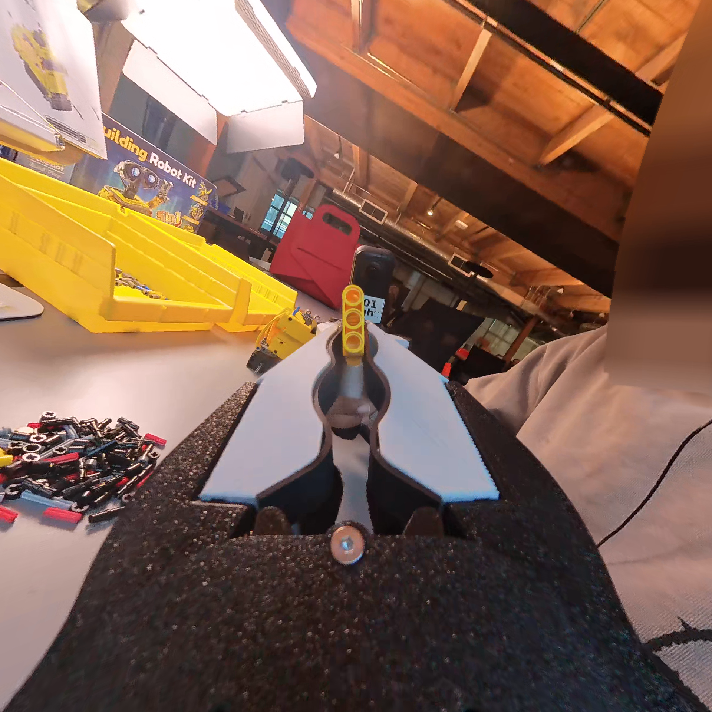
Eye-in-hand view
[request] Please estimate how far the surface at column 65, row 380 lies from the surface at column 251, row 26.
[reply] I get 50 cm.
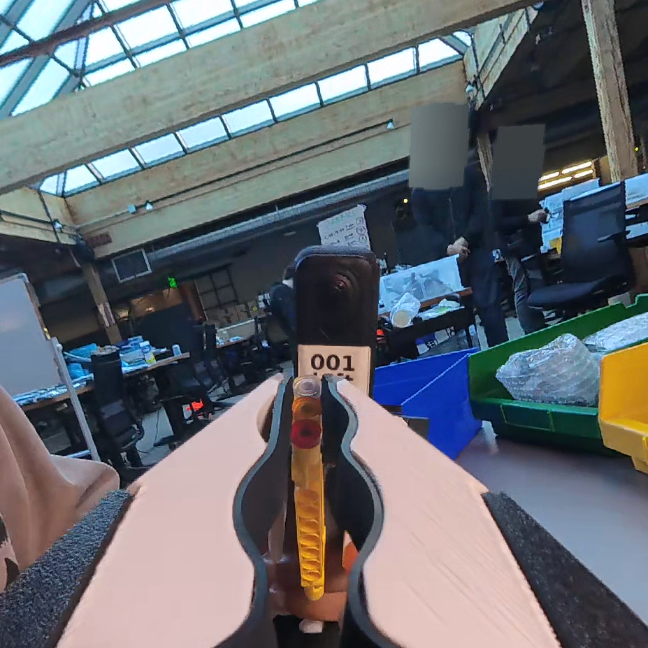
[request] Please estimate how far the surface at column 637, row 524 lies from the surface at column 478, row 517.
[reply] I get 38 cm.
